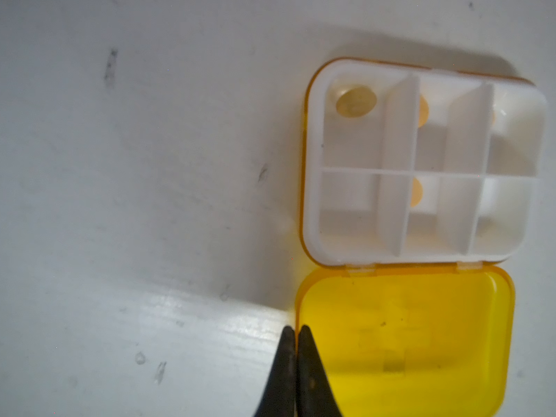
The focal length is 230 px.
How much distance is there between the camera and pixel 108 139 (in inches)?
3.50

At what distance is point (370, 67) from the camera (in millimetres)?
81

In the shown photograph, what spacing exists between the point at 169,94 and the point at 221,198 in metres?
0.04

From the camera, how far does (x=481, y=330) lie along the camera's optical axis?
4.16 inches

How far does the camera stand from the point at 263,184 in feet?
0.31

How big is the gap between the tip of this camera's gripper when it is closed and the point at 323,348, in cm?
2.2

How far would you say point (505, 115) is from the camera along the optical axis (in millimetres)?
93

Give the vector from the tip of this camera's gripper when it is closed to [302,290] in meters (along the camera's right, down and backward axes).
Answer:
(0.004, -0.014, -0.009)

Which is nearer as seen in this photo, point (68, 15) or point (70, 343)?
point (68, 15)

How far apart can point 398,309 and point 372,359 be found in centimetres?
2.5

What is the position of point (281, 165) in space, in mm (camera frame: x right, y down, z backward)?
(2, -16, -94)

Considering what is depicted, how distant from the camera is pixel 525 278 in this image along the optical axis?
0.359 feet

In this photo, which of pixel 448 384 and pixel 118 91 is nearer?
pixel 118 91

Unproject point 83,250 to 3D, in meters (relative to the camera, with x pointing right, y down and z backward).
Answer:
(-0.075, 0.015, -0.096)

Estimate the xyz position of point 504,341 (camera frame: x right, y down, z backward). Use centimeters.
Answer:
(10.8, 5.9, -10.5)

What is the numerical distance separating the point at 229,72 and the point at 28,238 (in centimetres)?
9.5

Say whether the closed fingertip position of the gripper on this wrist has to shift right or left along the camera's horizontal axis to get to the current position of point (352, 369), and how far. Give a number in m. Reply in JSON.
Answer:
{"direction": "right", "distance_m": 0.028}

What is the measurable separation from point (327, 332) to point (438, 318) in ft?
0.17

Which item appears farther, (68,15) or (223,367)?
(223,367)

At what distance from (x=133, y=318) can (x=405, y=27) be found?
6.08 inches

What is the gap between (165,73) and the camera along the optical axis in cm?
8.6

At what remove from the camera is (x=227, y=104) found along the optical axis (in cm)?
8.8

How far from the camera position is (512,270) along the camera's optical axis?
4.25 inches

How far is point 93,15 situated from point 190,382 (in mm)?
140

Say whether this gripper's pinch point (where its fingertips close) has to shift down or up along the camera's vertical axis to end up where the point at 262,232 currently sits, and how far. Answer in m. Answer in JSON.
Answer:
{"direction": "up", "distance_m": 0.039}
